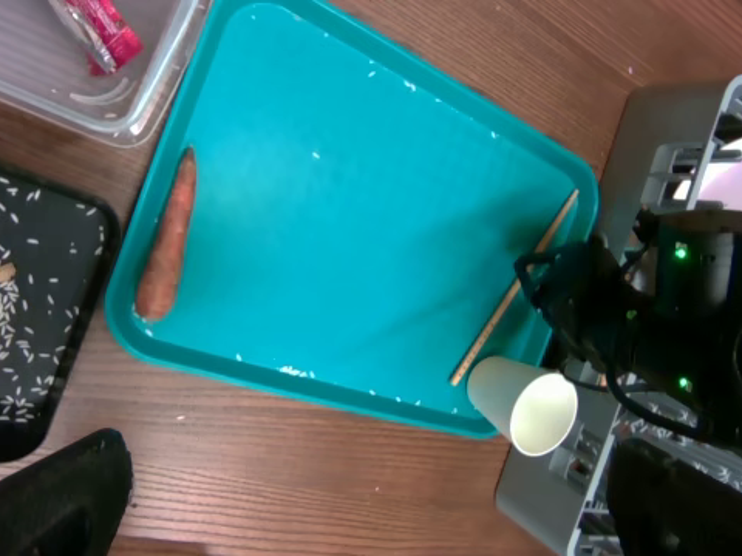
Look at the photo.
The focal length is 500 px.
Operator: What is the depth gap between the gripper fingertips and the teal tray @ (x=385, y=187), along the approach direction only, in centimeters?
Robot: 35.9 centimeters.
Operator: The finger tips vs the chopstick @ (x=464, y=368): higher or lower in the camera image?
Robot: Lower.
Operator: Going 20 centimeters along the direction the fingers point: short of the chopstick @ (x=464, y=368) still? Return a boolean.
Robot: True
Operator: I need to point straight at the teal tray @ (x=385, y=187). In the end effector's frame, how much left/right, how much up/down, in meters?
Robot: 0.012 meters to the right / 0.049 meters down.
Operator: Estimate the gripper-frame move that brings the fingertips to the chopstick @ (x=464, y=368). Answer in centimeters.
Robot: 9.3 centimeters to the right / 22.9 centimeters down / 34.2 centimeters forward.
